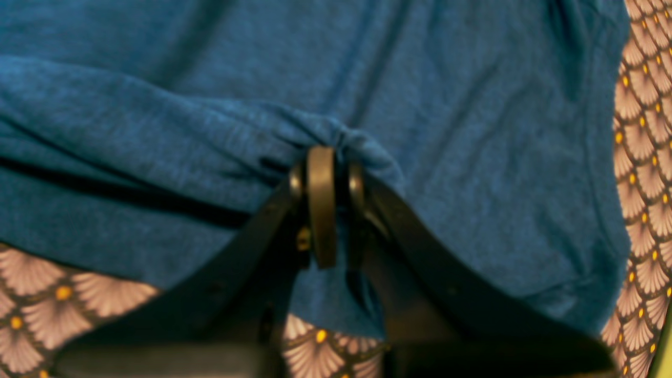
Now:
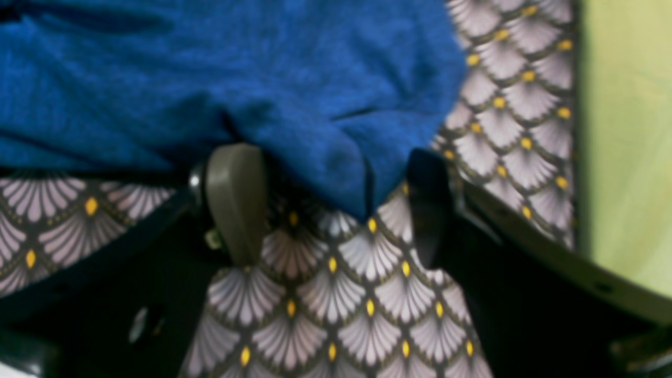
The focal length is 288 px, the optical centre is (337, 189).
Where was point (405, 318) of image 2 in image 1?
out of view
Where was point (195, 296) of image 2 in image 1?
on the gripper
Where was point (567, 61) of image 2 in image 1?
out of view
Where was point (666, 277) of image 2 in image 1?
out of view
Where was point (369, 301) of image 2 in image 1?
out of view
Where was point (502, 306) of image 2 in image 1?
on the gripper
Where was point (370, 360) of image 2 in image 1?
out of view
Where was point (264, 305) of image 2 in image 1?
out of view
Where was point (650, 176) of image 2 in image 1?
out of view
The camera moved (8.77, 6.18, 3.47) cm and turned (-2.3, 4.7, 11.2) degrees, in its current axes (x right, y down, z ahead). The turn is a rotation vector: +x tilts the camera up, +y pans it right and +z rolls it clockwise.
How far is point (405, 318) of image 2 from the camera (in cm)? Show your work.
Match in image 1: out of view, so can't triangulate
Estimated depth ≈ 14.3 cm
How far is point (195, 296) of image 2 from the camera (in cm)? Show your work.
Match in image 1: it moves with the camera, so can't triangulate
Estimated depth ≈ 7.9 cm
